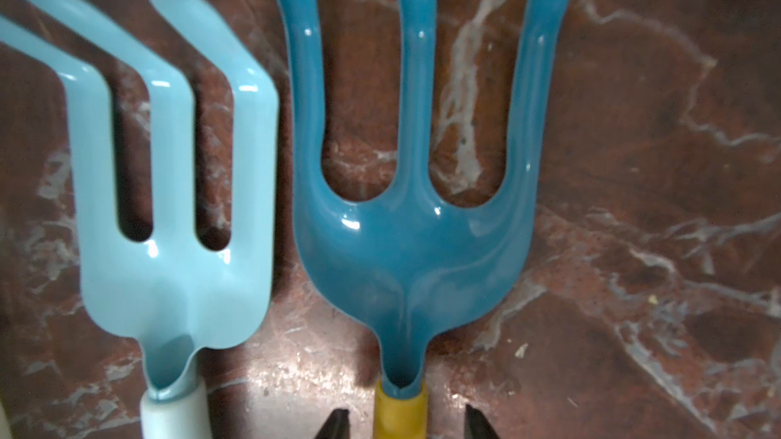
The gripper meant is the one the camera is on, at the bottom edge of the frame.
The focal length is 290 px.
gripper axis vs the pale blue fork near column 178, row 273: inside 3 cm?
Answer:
no
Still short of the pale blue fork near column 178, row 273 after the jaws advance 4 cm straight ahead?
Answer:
no
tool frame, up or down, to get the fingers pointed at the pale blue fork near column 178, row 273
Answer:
up
